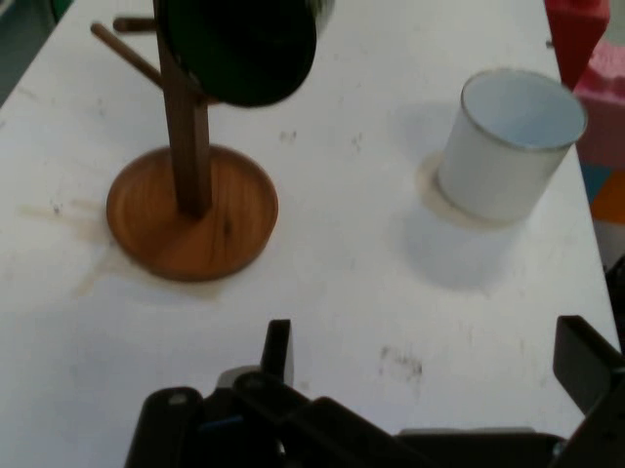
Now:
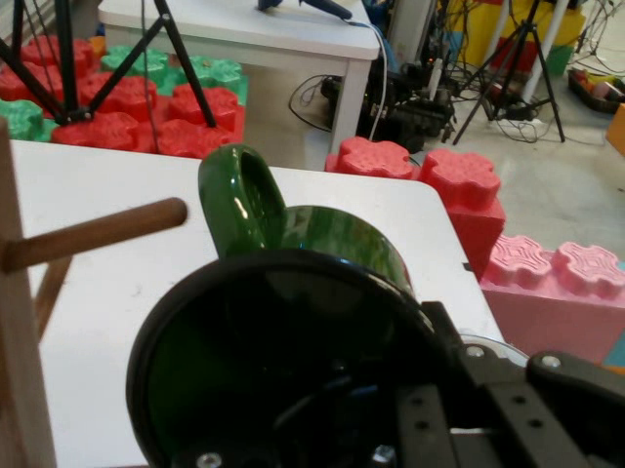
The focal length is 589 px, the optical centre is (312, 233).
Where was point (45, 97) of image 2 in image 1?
out of view
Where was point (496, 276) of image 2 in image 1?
[593, 82]
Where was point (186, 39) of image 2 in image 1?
out of view
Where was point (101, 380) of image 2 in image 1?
hidden
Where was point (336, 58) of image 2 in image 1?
out of view
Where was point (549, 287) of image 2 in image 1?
out of view
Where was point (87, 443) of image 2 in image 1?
[218, 136]
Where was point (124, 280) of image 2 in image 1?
hidden
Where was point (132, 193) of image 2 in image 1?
out of view
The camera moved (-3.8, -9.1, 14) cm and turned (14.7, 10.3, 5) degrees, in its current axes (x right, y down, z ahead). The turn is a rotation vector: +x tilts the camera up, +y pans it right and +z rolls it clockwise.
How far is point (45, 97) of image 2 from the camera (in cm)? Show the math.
Match in image 1: out of view, so can't triangulate
Estimated depth ≈ 90.2 cm
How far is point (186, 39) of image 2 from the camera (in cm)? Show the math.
Match in image 1: out of view, so can't triangulate
Estimated depth ≈ 125.0 cm
